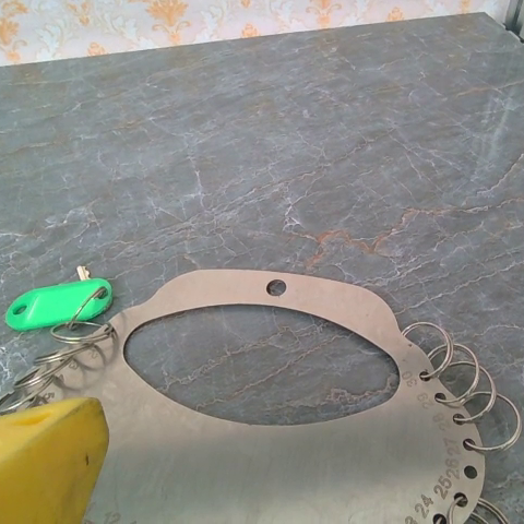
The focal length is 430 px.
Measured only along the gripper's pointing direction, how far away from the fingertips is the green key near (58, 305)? 9.6 cm
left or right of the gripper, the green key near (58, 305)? left
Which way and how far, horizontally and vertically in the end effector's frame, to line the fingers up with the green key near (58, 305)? 11.9 cm to the left, 3.1 cm down
